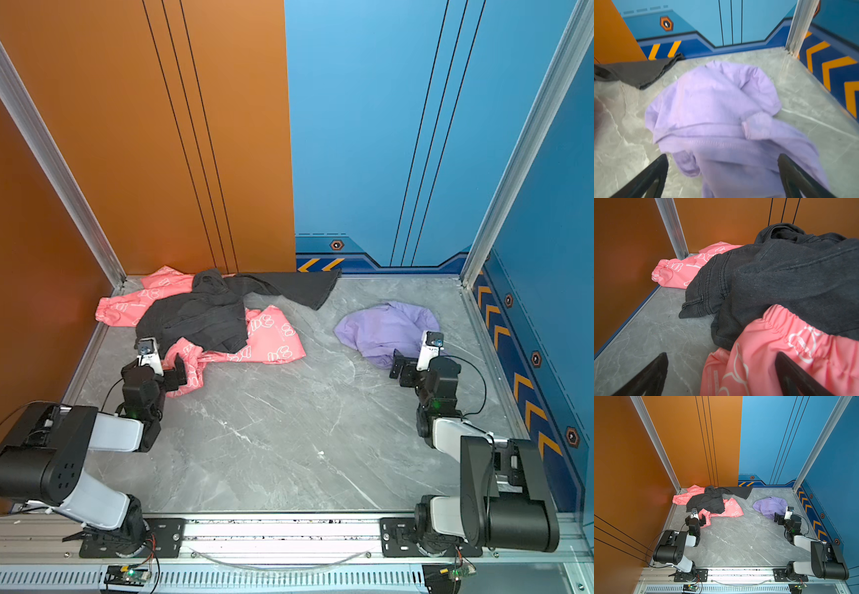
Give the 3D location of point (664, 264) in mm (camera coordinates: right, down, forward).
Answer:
(-187, -91, 329)

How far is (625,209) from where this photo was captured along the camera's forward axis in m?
0.26

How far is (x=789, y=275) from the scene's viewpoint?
120 millimetres

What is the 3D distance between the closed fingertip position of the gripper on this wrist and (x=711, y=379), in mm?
73

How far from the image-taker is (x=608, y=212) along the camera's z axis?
230 mm

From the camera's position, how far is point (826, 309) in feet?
0.39

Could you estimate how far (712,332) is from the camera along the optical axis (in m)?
0.19

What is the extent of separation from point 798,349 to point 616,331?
0.37 metres

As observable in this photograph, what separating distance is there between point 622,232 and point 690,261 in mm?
167

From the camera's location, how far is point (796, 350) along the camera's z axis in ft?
0.31

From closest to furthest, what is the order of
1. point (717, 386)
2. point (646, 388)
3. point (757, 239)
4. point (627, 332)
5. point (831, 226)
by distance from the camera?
point (646, 388) → point (717, 386) → point (627, 332) → point (757, 239) → point (831, 226)

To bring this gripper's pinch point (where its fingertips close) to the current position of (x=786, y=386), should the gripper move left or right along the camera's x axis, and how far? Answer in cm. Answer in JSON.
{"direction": "right", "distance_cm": 4.5}

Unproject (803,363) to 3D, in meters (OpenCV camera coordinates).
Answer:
(0.059, 0.048, 0.088)

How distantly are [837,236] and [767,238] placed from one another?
15.1 centimetres

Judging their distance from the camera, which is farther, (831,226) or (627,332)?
(831,226)

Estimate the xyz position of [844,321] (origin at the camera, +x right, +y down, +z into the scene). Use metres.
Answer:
(0.116, 0.022, 0.113)

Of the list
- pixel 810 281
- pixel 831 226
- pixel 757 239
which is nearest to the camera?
pixel 810 281

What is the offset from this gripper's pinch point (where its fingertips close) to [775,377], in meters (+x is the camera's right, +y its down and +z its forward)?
(0.040, 0.008, -0.009)

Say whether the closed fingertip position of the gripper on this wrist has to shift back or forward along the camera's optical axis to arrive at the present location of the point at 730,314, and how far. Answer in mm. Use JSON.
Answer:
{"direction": "forward", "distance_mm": 62}

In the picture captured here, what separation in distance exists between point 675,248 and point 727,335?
43.4 cm

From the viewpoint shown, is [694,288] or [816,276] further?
[694,288]

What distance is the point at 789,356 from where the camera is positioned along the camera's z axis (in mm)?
92

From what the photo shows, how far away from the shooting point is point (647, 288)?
0.34 metres

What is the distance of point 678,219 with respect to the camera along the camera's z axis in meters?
0.41

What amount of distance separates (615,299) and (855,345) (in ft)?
1.32

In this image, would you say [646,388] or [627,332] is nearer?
[646,388]

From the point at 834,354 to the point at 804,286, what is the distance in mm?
62
